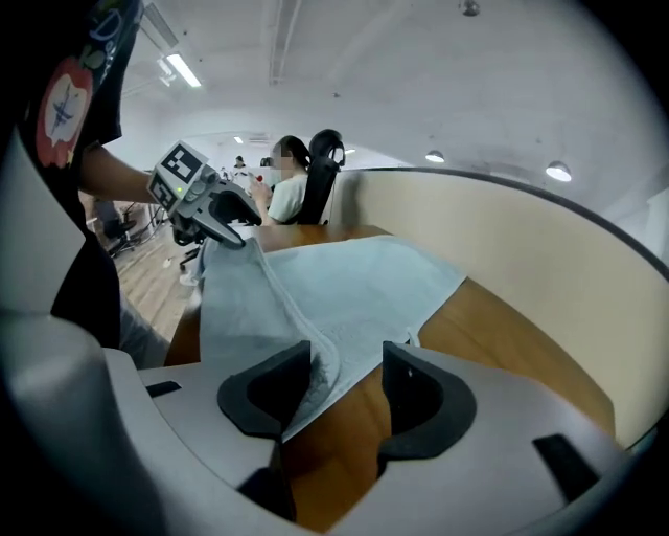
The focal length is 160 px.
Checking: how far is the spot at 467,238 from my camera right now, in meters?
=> about 0.358 meters
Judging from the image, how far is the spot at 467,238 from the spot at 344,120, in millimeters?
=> about 4111 millimeters
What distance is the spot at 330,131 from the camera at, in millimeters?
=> about 574 millimeters
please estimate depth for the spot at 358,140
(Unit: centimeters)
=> about 329.0 centimeters
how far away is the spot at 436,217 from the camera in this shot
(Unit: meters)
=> about 0.441 meters
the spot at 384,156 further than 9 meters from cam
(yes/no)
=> no
